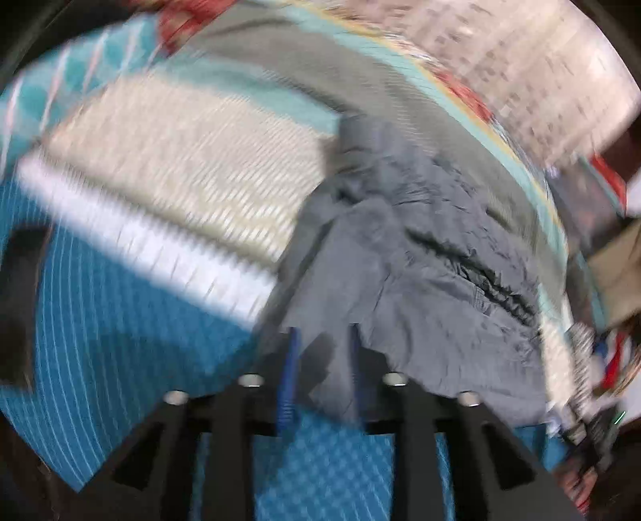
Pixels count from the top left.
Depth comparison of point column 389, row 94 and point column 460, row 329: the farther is point column 389, row 94.
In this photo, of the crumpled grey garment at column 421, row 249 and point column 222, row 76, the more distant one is point column 222, row 76.
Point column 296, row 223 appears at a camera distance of 22.9 cm.
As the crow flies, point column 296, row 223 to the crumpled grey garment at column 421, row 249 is 12.8 cm.
